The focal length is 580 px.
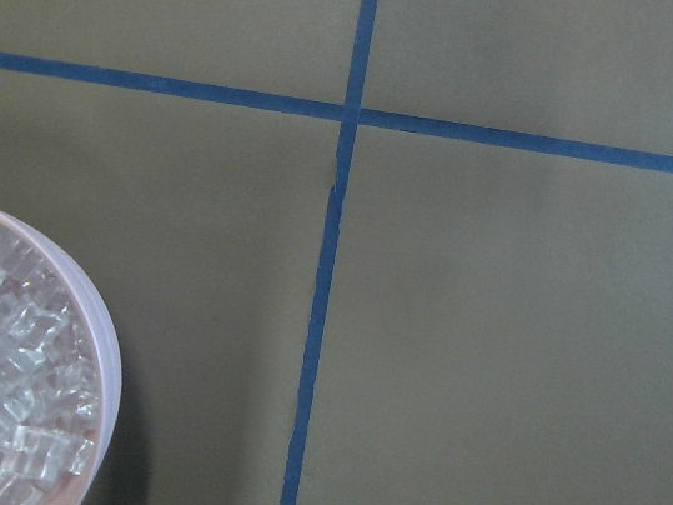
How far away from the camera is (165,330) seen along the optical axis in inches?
14.37

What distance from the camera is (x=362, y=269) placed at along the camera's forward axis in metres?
0.36

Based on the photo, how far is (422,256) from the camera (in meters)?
0.36

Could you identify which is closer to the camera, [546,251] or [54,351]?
[54,351]

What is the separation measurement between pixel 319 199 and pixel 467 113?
10.7 centimetres

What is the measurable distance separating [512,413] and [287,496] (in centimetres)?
15.1

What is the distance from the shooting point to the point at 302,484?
1.203 feet

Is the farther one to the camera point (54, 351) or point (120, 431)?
point (120, 431)

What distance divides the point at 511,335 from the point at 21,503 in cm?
29.5

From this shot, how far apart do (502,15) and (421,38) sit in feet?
0.17

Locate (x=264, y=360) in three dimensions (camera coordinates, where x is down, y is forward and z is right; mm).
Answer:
(68, 365, -46)

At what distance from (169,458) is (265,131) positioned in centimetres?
21.4

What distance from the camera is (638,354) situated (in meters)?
0.36

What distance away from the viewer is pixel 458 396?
1.192 ft

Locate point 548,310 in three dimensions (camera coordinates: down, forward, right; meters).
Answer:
(0.036, 0.360, 0.133)

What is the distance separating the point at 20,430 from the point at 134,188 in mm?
151

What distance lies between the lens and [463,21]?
0.35 m

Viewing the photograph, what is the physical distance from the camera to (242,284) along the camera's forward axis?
1.192ft

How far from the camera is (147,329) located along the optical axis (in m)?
0.36

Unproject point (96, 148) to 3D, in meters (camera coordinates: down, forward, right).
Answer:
(-0.065, 0.362, -0.150)
